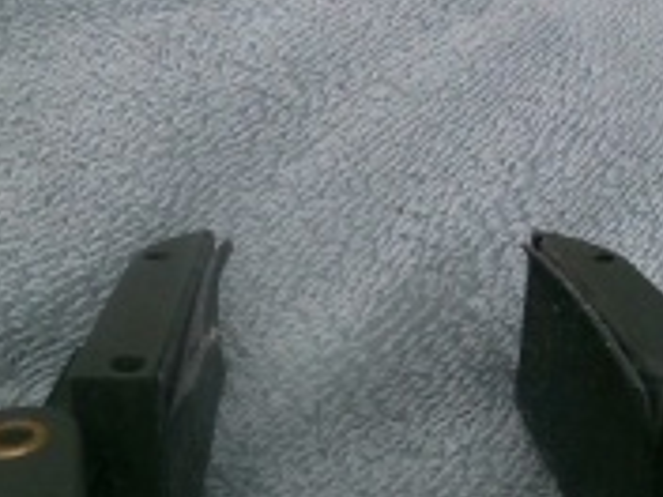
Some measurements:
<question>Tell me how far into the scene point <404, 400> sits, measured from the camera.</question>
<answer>0.10 m.</answer>
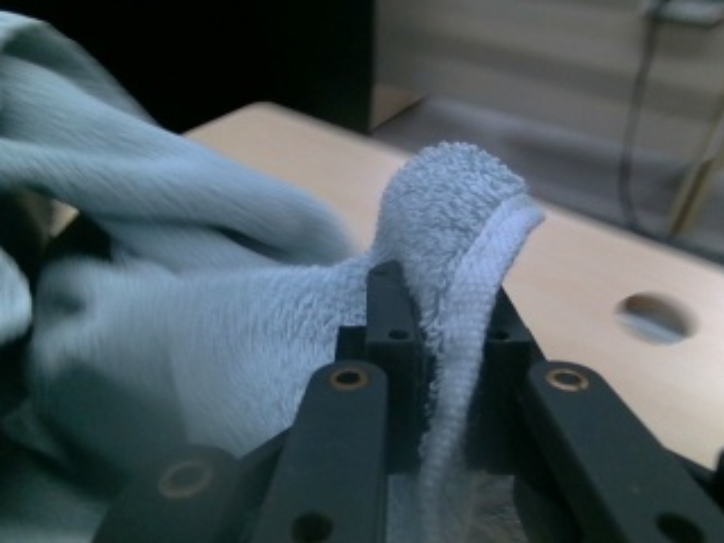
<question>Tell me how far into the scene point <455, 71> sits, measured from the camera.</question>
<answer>1.63 m.</answer>
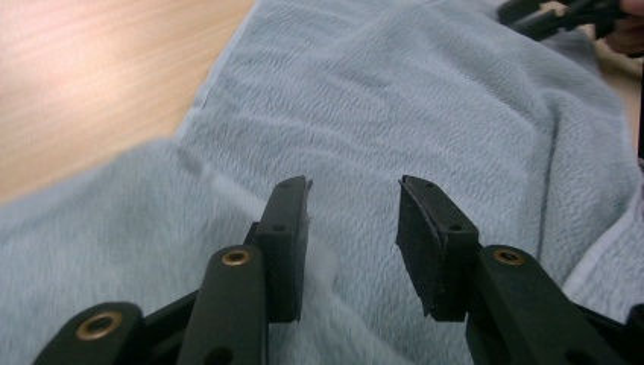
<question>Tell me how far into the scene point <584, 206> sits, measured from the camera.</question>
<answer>0.21 m.</answer>
